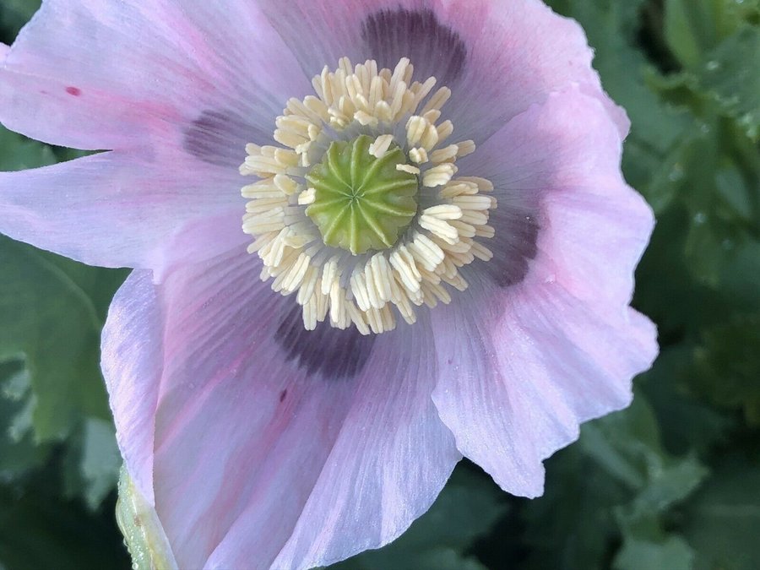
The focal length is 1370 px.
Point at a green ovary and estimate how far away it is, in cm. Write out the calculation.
Location: (361, 197)
Endpoints: (348, 141), (375, 249)
Size in pixels = √((375 − 348)² + (249 − 141)²) = 111 px
Actual size ≈ 1.8 cm
Depth = focal length × actual size ÷ size in pixels = 1370 × 1.8 ÷ 111 = 22.2 cm
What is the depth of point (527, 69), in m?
0.202
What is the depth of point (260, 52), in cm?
21.0
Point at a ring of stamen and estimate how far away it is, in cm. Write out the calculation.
Location: (333, 199)
Endpoints: (364, 333), (366, 62)
Size in pixels = √((366 − 364)² + (333 − 62)²) = 271 px
Actual size ≈ 4.3 cm
Depth = focal length × actual size ÷ size in pixels = 1370 × 4.3 ÷ 271 = 21.7 cm
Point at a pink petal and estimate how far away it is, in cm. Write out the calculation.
Location: (547, 294)
Endpoints: (510, 490), (581, 95)
Size in pixels = √((581 − 510)² + (490 − 95)²) = 401 px
Actual size ≈ 5.9 cm
Depth = focal length × actual size ÷ size in pixels = 1370 × 5.9 ÷ 401 = 20.2 cm
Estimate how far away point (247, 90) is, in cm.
21.7
